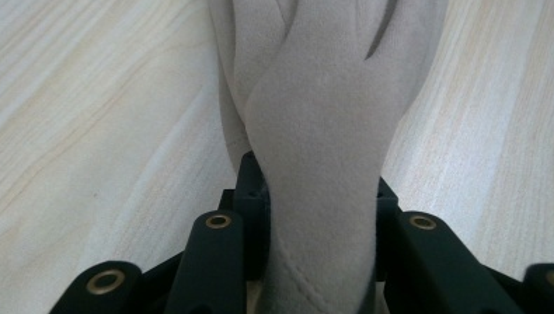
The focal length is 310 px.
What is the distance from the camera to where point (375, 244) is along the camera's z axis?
2.97 inches

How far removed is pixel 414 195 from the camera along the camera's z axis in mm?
121

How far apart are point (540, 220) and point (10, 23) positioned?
24.2 cm

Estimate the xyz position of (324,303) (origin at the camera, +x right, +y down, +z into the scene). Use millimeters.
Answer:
(11, 33, 69)

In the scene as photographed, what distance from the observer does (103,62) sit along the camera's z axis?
0.13 metres

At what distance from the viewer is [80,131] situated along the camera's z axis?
0.12 meters

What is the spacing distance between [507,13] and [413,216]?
0.14m

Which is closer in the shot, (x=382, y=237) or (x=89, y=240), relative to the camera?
(x=382, y=237)

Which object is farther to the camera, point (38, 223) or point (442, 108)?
point (442, 108)

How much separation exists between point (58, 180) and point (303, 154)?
100mm

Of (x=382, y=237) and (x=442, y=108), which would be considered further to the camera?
(x=442, y=108)

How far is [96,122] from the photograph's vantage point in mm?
124

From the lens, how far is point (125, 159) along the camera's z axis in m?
0.12

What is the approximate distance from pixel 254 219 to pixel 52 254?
84 mm

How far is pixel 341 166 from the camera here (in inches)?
3.07

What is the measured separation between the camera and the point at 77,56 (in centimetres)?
13.3

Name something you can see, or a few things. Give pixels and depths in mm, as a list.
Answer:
- glove [328, 118]: 81 mm

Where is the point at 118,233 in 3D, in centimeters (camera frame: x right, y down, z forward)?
(-5.9, 2.8, 11.2)
